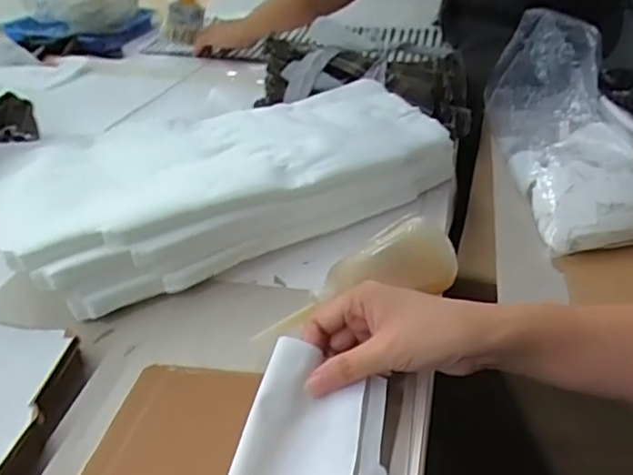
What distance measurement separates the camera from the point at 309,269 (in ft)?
1.793

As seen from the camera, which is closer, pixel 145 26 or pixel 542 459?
pixel 542 459

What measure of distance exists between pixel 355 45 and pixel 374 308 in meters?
0.536

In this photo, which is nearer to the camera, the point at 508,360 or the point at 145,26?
the point at 508,360

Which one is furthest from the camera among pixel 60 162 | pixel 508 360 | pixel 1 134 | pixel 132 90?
pixel 132 90

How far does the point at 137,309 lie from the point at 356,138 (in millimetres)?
280

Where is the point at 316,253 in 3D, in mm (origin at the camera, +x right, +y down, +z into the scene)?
(1, 15, 565)

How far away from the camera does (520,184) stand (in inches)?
26.56

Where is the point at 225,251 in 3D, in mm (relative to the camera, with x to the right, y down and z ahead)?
(-77, 12, 517)

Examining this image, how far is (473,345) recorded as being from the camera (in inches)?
14.81

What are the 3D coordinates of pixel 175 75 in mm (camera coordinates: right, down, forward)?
(-247, -285, 1082)

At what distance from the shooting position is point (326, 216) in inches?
22.66

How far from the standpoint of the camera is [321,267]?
1.805ft

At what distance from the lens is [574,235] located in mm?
588

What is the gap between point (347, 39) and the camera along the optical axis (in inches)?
32.63

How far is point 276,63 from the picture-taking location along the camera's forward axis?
2.699 feet

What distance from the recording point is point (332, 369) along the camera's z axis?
39.0cm

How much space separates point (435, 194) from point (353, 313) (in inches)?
12.66

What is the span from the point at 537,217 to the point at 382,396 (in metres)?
0.307

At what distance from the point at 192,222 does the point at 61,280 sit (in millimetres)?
106

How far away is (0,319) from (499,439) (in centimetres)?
49.9

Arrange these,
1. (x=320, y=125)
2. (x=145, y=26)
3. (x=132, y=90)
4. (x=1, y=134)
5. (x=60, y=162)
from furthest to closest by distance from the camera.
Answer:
(x=145, y=26) → (x=132, y=90) → (x=1, y=134) → (x=320, y=125) → (x=60, y=162)

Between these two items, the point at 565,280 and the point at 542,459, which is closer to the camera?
the point at 565,280
